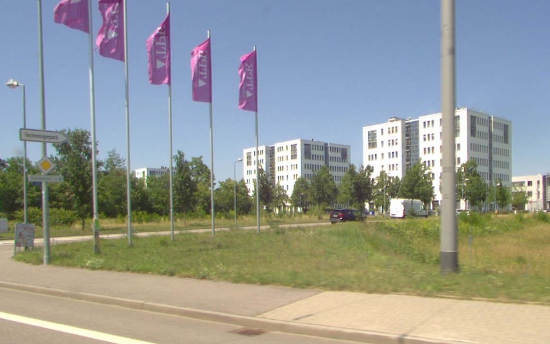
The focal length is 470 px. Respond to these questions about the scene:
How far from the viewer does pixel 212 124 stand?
95.3ft

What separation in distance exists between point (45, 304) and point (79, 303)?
57cm

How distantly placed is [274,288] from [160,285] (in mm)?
2594

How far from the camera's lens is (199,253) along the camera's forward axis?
18.4 metres

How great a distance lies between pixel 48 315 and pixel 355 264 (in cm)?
847

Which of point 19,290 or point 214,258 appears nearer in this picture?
point 19,290

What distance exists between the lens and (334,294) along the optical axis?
8602 mm

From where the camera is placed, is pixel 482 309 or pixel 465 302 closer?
pixel 482 309

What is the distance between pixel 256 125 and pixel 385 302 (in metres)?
24.8

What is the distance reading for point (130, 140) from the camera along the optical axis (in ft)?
71.0

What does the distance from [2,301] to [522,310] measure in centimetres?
916

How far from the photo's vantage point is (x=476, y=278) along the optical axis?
8.84 meters

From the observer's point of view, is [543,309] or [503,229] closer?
[543,309]

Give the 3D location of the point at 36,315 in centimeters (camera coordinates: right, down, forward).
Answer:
(-385, 225, 770)

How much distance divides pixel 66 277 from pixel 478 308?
9638 mm

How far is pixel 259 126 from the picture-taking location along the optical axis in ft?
105

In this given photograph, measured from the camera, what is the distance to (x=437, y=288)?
812cm

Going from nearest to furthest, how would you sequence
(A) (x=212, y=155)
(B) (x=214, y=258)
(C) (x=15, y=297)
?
(C) (x=15, y=297) < (B) (x=214, y=258) < (A) (x=212, y=155)

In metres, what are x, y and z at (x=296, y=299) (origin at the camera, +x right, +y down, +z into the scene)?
(0.39, 2.19, 8.22)

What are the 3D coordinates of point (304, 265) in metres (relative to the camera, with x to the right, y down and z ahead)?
(0.84, 2.57, 13.22)

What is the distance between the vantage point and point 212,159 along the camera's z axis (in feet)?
94.4

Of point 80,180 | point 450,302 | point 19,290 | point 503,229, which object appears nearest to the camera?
point 450,302

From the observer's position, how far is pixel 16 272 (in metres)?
12.9
